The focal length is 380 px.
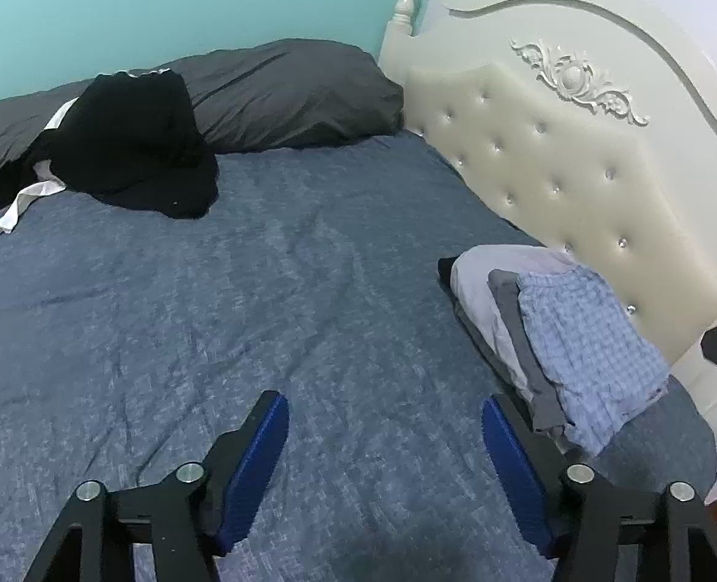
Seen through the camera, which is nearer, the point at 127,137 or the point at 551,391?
the point at 551,391

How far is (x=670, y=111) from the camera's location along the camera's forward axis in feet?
1.48

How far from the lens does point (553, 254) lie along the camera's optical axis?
57.9 centimetres

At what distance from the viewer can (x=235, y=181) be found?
79.4 cm

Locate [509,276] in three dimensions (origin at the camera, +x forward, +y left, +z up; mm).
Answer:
(510, -216, 22)

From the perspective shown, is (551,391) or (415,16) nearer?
(551,391)

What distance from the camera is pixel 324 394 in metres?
0.47

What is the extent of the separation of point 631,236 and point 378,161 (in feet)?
2.14

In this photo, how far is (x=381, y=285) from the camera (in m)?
0.64

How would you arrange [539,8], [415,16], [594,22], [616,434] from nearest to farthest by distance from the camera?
[616,434] < [594,22] < [539,8] < [415,16]

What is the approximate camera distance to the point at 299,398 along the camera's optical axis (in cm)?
45.8

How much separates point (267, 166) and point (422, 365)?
60.7cm

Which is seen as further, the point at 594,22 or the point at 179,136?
the point at 179,136

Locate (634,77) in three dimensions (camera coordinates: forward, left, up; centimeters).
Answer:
(49.0, -52.2, 41.9)

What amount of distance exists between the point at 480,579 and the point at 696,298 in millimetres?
603

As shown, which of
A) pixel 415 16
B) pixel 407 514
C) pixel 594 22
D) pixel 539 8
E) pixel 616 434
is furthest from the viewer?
pixel 415 16

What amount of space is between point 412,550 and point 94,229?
737 mm

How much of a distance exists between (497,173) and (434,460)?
2.336 ft

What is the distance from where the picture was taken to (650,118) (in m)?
0.49

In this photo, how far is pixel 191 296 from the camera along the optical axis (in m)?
0.54

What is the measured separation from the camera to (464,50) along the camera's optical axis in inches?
33.40

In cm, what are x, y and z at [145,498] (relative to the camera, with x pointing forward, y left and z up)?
(6.6, 4.9, -4.6)

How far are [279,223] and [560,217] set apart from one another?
59.4 cm
